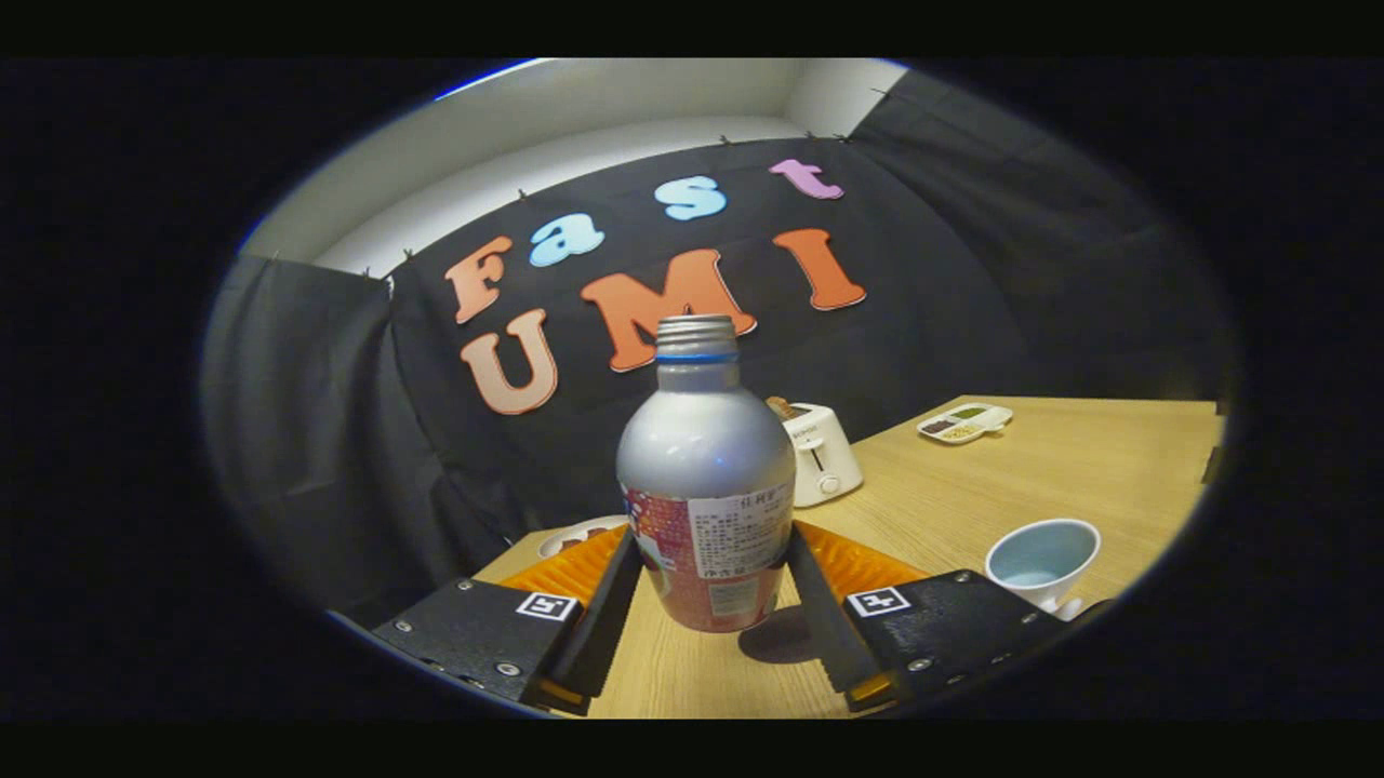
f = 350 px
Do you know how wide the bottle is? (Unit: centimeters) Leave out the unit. 6.0
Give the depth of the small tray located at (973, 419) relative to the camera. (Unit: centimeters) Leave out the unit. 46.9
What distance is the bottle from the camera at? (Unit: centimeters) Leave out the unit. 10.3
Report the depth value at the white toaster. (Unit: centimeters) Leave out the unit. 47.9
